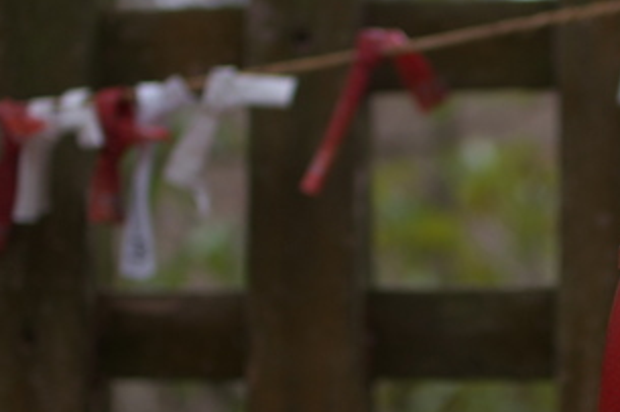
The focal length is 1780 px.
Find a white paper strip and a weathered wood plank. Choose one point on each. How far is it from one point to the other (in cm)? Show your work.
White paper strip: at (141, 177), depth ≈ 123.9 cm
Weathered wood plank: at (476, 55), depth ≈ 122.2 cm
Gap across the image ≈ 24.8 cm
Depth gap = 123.9 - 122.2 = 1.7 cm
Straight-line distance = √(gap across the image² + depth gap²) = √(24.8² + 1.7²) = 24.9 cm
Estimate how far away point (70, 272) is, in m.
1.234
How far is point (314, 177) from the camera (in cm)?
117.5
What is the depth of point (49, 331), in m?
1.227
